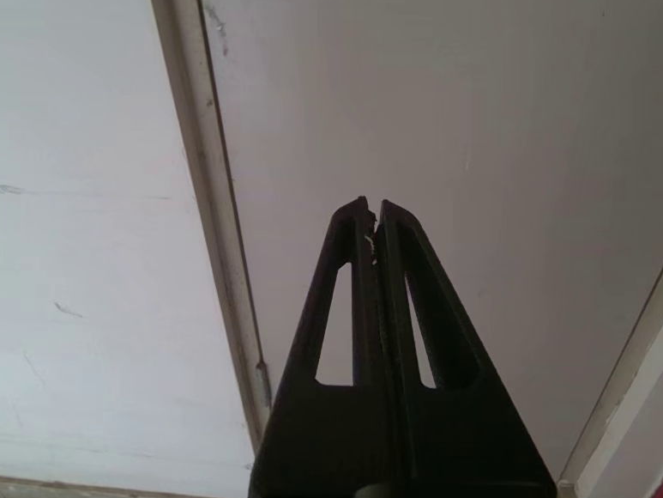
Query: Between pixel (56, 306) and pixel (453, 197), which is at greater depth?
A: pixel (453, 197)
B: pixel (56, 306)
Result: B: pixel (56, 306)
Query: How far is pixel (50, 33) from me, looking through this camera?
A: 31.1 cm
B: 51.5 cm
Result: B: 51.5 cm
Query: Depth to pixel (87, 307), please.
A: 51.0 cm
B: 181.8 cm
C: 78.0 cm
D: 119.0 cm
Result: C: 78.0 cm
